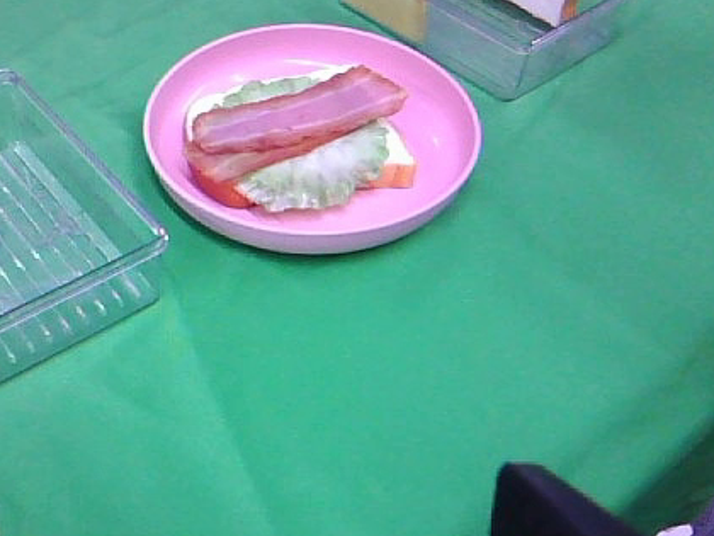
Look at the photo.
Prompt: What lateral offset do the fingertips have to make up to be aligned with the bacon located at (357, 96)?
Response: 0.081 metres right

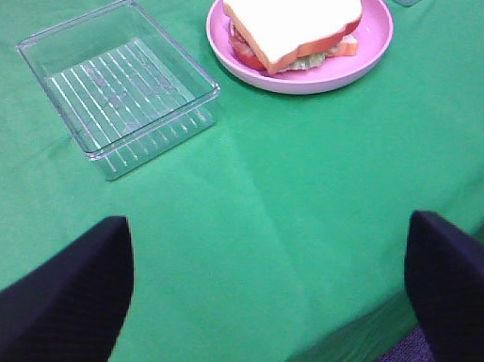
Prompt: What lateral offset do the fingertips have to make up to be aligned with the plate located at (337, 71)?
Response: 0.082 metres right

